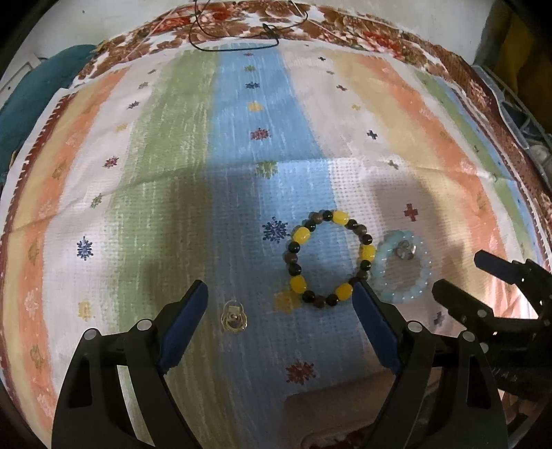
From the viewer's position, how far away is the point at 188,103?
0.770 ft

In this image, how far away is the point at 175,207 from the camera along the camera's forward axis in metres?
0.174

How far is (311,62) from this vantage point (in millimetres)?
314

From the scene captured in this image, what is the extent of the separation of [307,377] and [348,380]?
35mm

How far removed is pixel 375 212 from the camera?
190 millimetres

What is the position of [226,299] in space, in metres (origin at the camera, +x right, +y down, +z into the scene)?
(-0.040, 0.054, 0.150)

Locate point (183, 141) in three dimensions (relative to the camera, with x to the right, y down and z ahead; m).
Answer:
(-0.109, -0.098, 0.207)

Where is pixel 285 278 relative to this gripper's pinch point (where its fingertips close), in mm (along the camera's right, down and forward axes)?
(5, 4, 31)

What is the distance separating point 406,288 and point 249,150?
20.4 cm

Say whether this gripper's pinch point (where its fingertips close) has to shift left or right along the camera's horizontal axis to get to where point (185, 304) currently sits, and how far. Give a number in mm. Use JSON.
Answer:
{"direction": "left", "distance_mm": 44}

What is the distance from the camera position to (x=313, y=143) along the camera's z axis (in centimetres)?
21.7

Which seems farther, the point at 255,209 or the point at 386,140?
the point at 386,140

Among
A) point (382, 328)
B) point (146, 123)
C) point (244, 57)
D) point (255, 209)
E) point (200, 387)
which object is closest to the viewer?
point (382, 328)

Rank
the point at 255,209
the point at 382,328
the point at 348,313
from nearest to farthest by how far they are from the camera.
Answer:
1. the point at 382,328
2. the point at 348,313
3. the point at 255,209

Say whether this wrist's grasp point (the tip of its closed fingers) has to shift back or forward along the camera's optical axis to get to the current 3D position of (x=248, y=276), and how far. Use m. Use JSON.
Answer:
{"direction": "forward", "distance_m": 0.029}

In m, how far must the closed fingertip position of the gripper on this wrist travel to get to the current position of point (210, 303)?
0.058

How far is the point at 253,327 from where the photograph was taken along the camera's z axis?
14.4 centimetres

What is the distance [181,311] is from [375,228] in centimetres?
17.1

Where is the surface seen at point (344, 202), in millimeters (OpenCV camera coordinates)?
(60, -23, 190)

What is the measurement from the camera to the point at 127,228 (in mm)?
160

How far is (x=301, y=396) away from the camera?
124 millimetres

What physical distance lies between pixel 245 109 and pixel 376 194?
186 millimetres

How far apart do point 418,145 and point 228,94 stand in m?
0.281

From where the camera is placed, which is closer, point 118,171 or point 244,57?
point 118,171

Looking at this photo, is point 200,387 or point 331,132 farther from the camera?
point 331,132

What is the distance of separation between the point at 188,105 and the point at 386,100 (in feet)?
1.044

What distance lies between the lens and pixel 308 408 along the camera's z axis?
119mm
